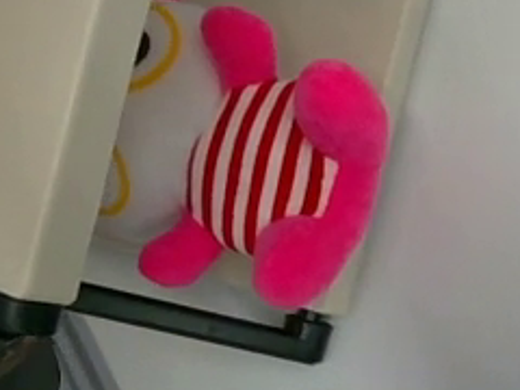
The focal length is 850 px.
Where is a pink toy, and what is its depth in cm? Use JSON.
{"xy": [289, 161], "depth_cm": 38.0}
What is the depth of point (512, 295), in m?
0.415
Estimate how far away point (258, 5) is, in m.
0.472
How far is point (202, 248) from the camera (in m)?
0.407
